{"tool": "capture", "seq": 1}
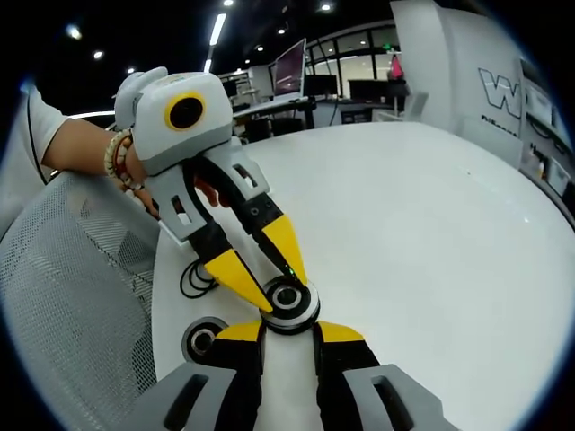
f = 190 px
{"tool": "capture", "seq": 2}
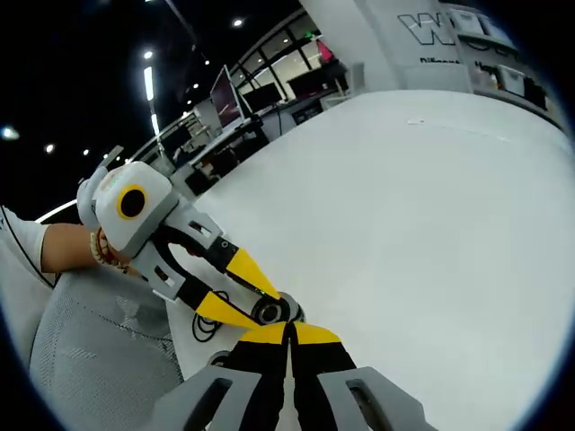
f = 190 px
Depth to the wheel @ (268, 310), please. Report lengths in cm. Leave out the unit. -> 13.5
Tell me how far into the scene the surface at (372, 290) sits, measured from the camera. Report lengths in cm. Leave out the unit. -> 13.1
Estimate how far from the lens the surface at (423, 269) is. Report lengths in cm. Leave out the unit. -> 12.0
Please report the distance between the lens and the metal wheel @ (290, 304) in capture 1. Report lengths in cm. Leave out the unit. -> 11.7
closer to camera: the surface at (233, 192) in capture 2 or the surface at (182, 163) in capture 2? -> surface at (233, 192) in capture 2
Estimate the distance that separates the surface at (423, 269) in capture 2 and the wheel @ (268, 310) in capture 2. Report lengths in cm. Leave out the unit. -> 12.6
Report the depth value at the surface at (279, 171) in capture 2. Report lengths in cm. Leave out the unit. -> 37.7
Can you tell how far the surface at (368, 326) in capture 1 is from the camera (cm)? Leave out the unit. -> 11.3
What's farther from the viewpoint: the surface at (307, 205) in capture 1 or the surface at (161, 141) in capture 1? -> surface at (307, 205) in capture 1
